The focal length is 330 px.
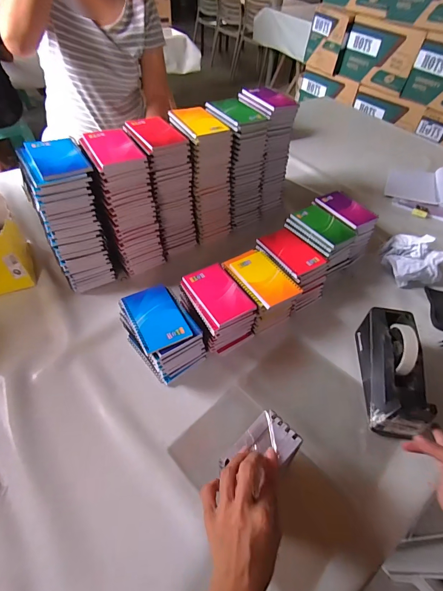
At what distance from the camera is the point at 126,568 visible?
1.374ft

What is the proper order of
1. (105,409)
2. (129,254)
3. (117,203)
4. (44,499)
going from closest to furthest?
(44,499)
(105,409)
(117,203)
(129,254)

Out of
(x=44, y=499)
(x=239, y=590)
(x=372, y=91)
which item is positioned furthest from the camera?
(x=372, y=91)

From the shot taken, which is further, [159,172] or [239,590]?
[159,172]

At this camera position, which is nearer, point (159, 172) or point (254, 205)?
point (159, 172)

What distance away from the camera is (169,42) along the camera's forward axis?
215.5cm

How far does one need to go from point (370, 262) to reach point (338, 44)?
1.650m

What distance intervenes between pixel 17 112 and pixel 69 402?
1.719 metres

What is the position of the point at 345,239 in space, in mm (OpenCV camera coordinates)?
(263, -120, 696)

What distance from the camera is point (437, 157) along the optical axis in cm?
115.6

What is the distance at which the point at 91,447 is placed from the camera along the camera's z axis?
1.645ft

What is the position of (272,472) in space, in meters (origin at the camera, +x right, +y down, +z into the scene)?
(0.058, 0.201, 0.372)

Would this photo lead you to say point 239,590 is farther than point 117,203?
No

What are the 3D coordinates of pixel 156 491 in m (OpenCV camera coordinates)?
(-0.094, 0.283, 0.474)

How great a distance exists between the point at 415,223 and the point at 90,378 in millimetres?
918

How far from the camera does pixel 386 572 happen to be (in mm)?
1033

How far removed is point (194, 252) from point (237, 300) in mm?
273

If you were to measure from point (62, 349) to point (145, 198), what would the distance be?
0.324 metres

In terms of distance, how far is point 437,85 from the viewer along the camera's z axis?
5.104ft

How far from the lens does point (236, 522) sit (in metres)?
0.316

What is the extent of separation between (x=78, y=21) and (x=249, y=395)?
98.6cm

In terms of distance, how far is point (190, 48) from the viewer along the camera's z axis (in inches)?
85.05

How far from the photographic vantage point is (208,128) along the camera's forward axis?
2.191ft
